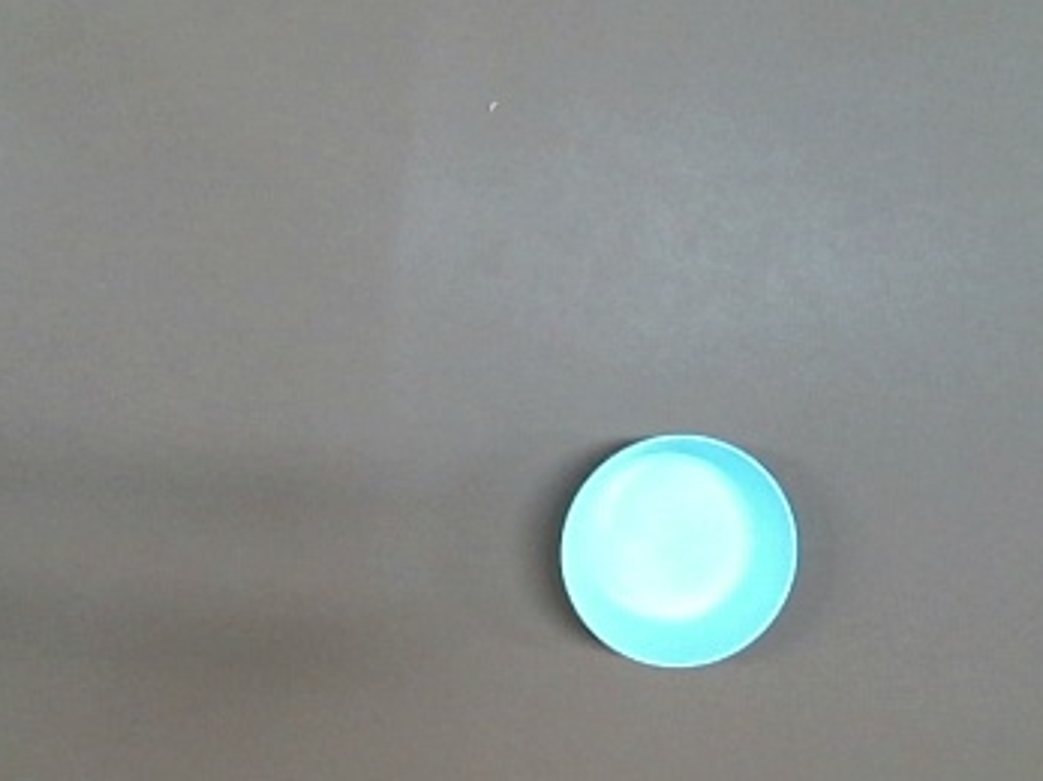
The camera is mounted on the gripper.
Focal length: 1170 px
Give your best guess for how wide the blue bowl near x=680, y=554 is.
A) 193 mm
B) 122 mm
B
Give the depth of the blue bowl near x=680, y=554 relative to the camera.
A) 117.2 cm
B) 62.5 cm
B
